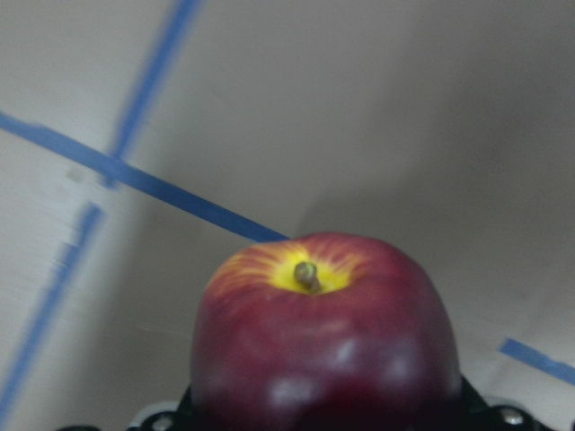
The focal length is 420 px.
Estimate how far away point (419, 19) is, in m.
0.186
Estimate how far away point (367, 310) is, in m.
0.158
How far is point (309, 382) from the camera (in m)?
0.139
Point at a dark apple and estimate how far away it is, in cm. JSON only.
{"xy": [324, 332], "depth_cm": 14.7}
